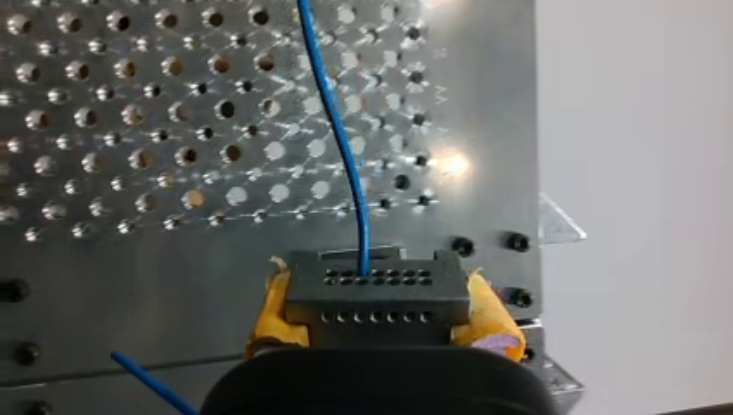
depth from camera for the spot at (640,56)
Approx. 29.3 cm.
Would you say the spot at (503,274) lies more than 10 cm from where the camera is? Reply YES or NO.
YES.
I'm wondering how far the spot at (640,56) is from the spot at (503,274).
Approx. 14.7 cm.
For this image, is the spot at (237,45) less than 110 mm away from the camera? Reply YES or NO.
NO.
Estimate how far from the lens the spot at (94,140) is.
Approx. 23.3 cm.
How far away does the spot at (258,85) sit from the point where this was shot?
Approx. 24.0 cm.
